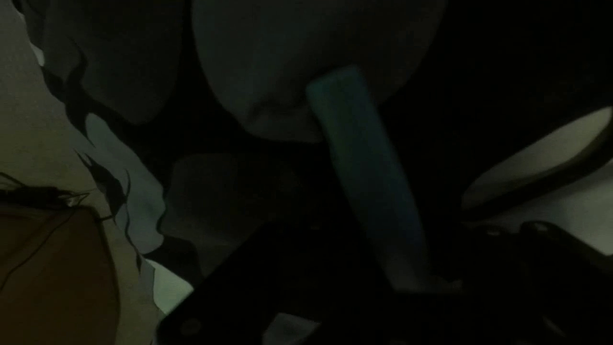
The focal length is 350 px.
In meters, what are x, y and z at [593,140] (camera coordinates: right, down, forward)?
(0.104, -0.012, 0.129)

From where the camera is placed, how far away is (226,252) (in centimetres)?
16.8

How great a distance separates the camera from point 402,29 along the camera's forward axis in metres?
0.12

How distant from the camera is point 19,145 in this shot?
1.06 metres

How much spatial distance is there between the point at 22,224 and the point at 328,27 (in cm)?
117.1

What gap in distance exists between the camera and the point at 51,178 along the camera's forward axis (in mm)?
1116

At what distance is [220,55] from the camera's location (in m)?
0.13

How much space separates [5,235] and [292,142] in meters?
1.10

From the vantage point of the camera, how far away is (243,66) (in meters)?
0.13

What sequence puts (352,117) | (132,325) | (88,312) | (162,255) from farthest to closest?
(132,325)
(88,312)
(162,255)
(352,117)

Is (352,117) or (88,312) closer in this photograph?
(352,117)

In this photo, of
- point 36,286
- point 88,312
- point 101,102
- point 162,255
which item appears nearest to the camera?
point 101,102

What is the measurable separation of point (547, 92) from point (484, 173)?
0.04 m

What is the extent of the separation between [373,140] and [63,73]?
0.542ft

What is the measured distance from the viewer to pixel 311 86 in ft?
0.39

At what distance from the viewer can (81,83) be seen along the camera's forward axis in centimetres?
17.2

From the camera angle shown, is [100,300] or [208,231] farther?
[100,300]

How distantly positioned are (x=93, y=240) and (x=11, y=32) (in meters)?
0.61

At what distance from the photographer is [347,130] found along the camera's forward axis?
12.0cm

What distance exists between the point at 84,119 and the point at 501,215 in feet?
0.69

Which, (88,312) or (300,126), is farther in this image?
(88,312)

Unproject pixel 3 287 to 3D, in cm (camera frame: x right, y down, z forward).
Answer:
(-69.3, 25.7, 79.9)

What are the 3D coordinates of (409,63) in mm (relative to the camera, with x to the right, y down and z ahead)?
(35, -39, 123)
